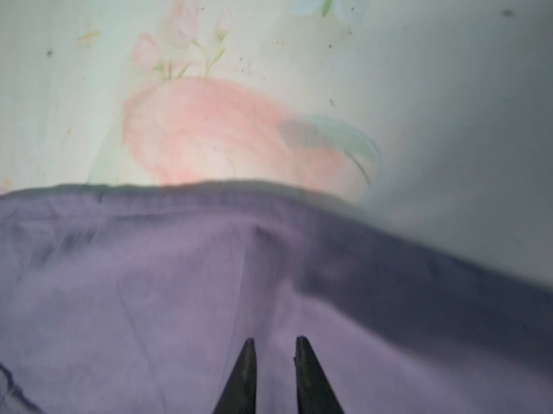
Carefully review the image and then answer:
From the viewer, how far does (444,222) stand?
9.8 centimetres

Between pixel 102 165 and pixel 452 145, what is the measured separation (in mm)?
224

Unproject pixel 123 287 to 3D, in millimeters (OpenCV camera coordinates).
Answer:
(-116, 58, 172)

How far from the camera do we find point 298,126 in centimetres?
12.0

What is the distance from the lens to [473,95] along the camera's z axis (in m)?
0.09

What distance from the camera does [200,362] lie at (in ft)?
0.48

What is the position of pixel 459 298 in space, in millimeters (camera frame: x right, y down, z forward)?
(74, 35, 95)

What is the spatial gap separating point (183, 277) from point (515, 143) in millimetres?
174

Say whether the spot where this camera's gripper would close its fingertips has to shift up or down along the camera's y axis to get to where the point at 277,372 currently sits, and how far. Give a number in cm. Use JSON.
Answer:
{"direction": "down", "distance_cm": 2.7}

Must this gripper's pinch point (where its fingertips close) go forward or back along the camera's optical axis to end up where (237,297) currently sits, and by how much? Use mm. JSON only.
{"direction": "forward", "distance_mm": 41}

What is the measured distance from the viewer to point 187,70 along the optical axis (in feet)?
0.48

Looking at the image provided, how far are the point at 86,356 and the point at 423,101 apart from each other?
0.29m

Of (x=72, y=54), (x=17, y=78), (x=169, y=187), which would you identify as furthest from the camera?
(x=17, y=78)

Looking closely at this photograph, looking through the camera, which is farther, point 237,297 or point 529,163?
point 237,297

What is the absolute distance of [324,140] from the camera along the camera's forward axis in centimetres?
11.6

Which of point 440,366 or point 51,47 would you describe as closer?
point 440,366

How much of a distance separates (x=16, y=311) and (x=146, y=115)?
0.26m

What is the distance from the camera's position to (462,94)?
9.5 cm

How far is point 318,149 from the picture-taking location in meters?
0.12

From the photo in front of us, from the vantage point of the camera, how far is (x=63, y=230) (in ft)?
0.66

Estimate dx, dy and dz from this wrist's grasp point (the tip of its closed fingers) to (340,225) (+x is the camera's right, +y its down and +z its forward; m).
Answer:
(0.034, -0.044, 0.021)

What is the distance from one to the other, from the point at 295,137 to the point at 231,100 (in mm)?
45

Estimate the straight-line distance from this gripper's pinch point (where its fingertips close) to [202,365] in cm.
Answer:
8.3

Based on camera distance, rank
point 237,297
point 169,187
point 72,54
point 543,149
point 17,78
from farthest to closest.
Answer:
point 17,78
point 72,54
point 169,187
point 237,297
point 543,149

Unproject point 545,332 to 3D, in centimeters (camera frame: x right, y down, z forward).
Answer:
(9.9, 4.3, 8.6)

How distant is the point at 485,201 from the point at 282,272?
3.45 inches

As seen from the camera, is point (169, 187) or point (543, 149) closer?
point (543, 149)
